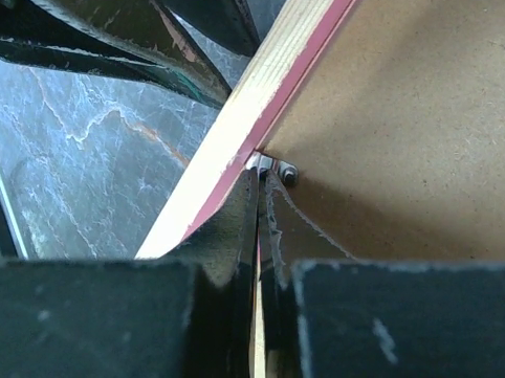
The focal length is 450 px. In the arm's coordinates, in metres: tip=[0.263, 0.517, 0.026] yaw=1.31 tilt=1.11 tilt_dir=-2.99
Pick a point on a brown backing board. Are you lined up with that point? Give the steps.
Brown backing board: pixel (492, 131)
Going straight down, the gripper lands at: (267, 178)
Error right in the image ≈ 0.071 m
Error up in the image ≈ 0.013 m
Image right, in the arm's axes = (cos(yaw), sin(yaw)) = (cos(1.31), sin(1.31)) = (0.258, 0.966)
Image up, in the arm's axes = (-sin(yaw), cos(yaw)) = (-0.966, 0.258)
Move = error right × image right + error up × image up = 0.071 × (0.258, 0.966) + 0.013 × (-0.966, 0.258) = (0.006, 0.072) m
Target = tip + move = (0.263, 0.517) + (0.006, 0.072) = (0.269, 0.589) m
Distance to move = √(0.006² + 0.072²) = 0.072 m
Lined up (within 0.02 m)? 0.072 ≥ 0.02, so no
